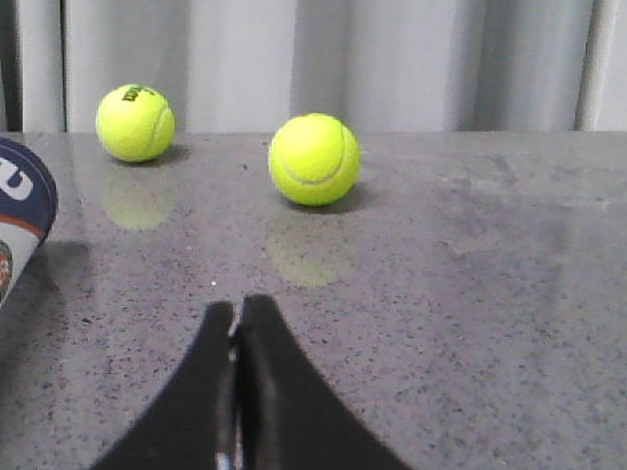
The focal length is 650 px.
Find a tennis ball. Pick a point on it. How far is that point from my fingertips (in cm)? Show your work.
Where the fingertips would meet: at (256, 348), depth ~ 11.7 cm
Tennis ball: at (313, 157), depth ~ 45.0 cm
Forward = object depth - fingertip depth = 45.0 - 11.7 = 33.3 cm
Right of the fingertips ~ 4.8 cm
Down from the fingertips ~ -3.9 cm
Straight-line distance = sqrt(forward**2 + right**2 + down**2) = sqrt(33.3**2 + 4.8**2 + (-3.9)**2) = 33.9 cm
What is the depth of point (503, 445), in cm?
25.0
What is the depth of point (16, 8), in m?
0.64
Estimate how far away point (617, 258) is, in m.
0.40
